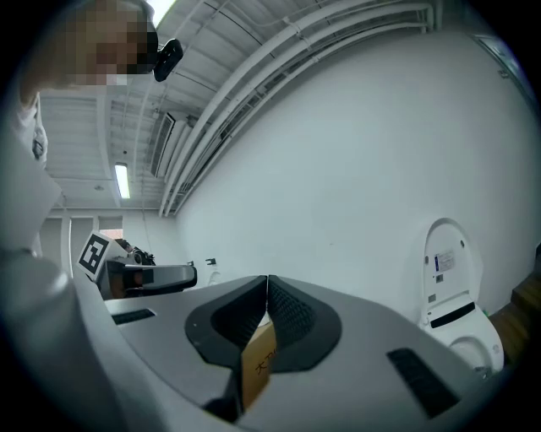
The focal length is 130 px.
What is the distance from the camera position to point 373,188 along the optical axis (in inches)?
25.96

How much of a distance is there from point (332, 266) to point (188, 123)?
82.74 inches

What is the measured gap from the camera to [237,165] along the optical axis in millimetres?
1466

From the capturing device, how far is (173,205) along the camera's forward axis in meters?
3.025

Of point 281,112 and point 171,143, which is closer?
point 281,112

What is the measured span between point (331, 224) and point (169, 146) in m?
2.118

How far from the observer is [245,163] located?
4.521 feet

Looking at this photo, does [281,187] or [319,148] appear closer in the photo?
[319,148]

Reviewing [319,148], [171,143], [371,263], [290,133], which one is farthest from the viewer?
[171,143]

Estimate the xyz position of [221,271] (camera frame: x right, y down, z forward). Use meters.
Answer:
(-0.726, 0.845, 1.722)

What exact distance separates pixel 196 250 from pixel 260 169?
6.863ft

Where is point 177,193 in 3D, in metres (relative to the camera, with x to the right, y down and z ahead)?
(-2.032, -0.451, 2.438)

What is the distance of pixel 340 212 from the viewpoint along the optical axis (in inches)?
31.20

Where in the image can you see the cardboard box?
[258,365]

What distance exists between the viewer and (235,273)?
1.499 meters

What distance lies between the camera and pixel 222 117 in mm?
1129

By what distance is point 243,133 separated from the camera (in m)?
1.430

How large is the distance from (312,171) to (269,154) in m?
0.488
